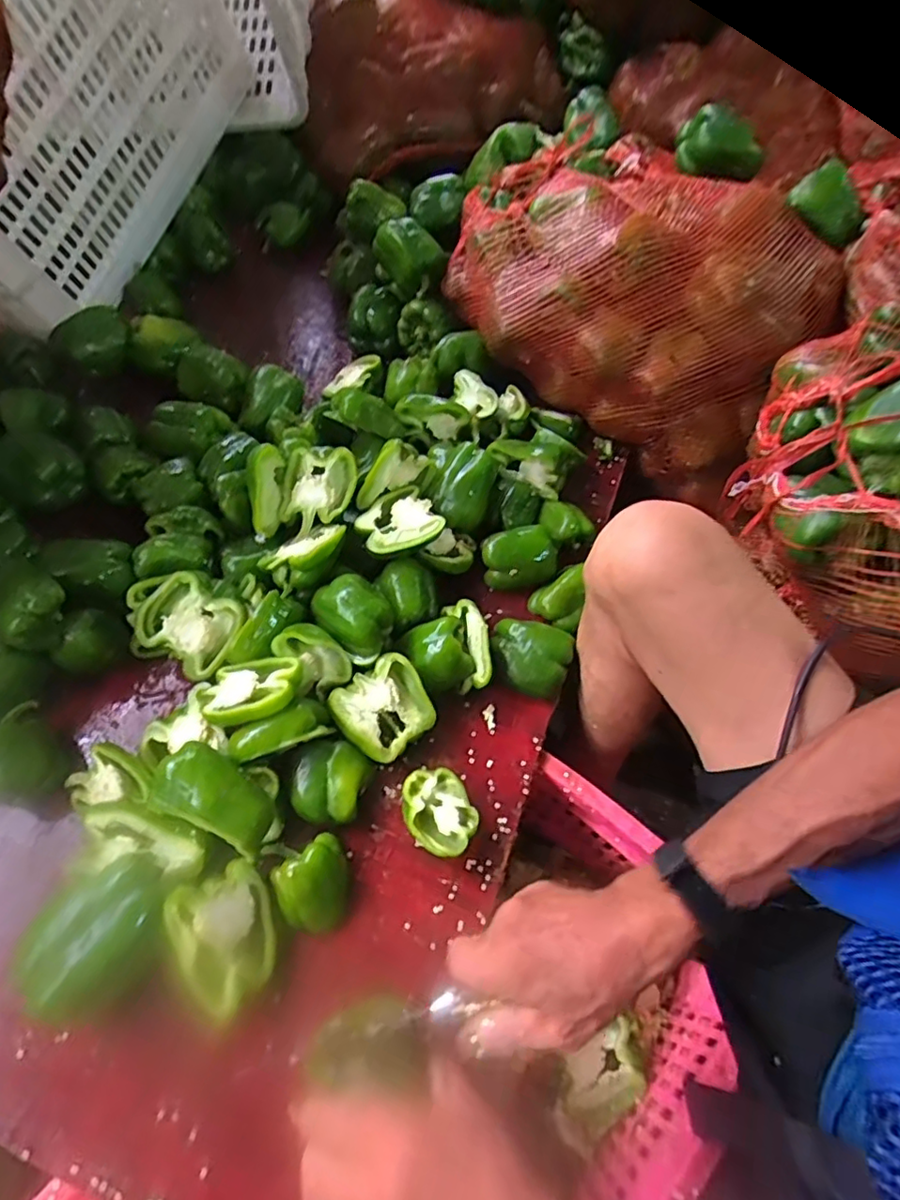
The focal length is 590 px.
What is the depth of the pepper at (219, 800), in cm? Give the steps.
Edges: (157, 766), (272, 824)
True span ~ 10.4 cm
Span in the image = sqrt((272 - 157)**2 + (824 - 766)**2) = 129 px
Distance = focal length * true span / span in the image = 590 * 10.4 / 129 = 47.6 cm
